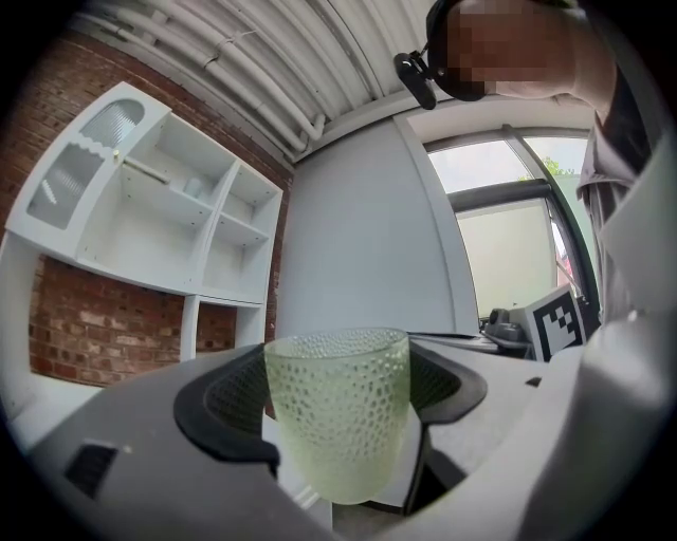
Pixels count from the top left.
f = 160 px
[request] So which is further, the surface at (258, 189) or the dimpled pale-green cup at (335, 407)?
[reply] Farther: the surface at (258, 189)
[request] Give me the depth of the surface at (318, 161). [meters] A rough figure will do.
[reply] 1.30 meters, roughly.
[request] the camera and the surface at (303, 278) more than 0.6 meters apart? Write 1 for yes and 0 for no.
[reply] 1
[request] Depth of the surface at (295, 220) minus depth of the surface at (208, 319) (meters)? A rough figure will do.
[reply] About 0.55 meters.
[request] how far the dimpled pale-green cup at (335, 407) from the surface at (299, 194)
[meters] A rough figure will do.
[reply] Around 1.45 meters, point to point.
